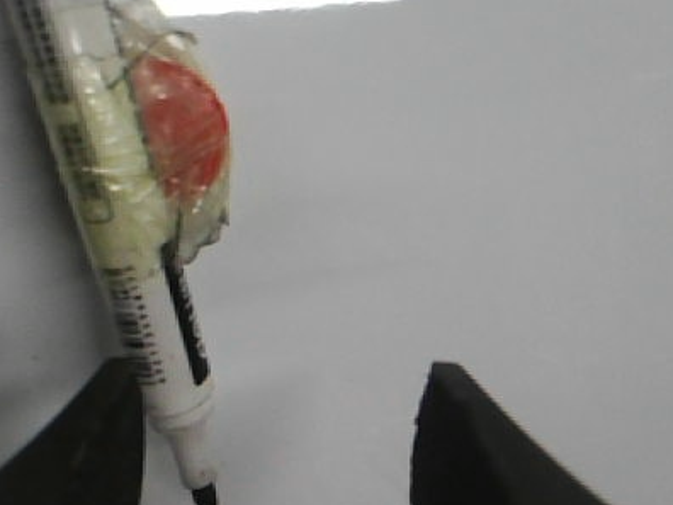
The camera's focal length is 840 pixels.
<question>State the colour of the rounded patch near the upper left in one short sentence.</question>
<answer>The rounded patch is red.</answer>
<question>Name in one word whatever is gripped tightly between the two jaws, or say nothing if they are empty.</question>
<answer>Nothing</answer>
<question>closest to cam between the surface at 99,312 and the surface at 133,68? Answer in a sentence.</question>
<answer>Pretty sure it's the surface at 133,68.</answer>
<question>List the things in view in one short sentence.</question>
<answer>A white marker with black print and clear wrapping, a pale surface and two dark gripper fingers are in view.</answer>
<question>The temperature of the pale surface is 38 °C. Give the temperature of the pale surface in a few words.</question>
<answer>38 °C</answer>
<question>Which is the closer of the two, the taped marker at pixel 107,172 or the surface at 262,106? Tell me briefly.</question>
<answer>Looks like the taped marker at pixel 107,172.</answer>
